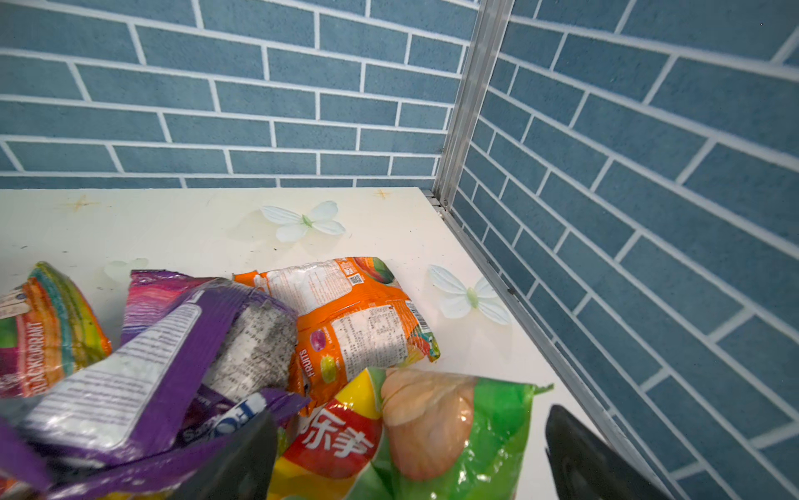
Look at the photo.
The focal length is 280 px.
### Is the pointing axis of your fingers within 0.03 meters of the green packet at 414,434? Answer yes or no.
yes

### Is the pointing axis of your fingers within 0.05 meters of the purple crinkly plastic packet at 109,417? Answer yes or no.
no

